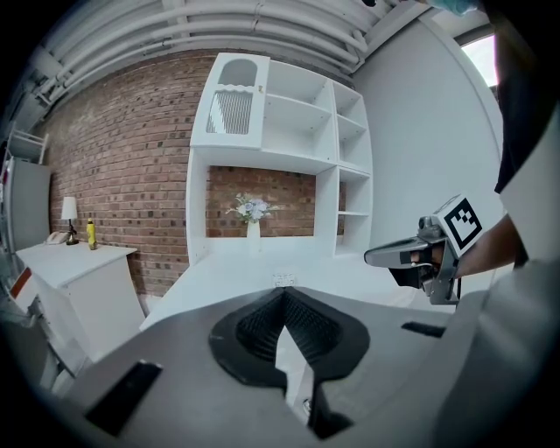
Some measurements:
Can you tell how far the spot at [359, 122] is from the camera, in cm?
~73.5cm
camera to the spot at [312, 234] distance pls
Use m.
~0.988m
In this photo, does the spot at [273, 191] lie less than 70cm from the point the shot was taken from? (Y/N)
N
